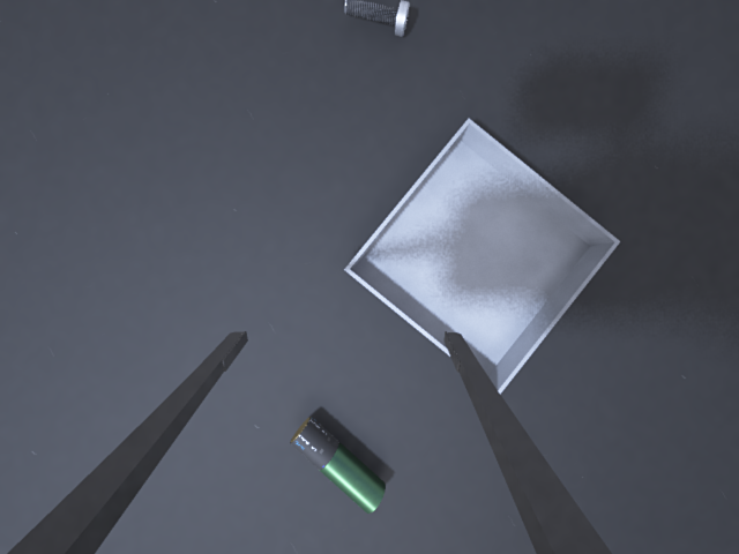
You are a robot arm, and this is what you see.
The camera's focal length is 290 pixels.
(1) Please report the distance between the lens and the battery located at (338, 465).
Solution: ~0.188 m
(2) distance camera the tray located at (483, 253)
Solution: ~0.210 m
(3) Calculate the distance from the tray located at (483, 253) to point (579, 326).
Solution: ~0.090 m
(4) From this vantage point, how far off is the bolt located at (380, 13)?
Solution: ~0.204 m
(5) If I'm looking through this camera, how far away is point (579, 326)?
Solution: ~0.213 m
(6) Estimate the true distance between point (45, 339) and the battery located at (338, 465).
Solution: ~0.229 m
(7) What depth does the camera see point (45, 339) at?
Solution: ~0.207 m
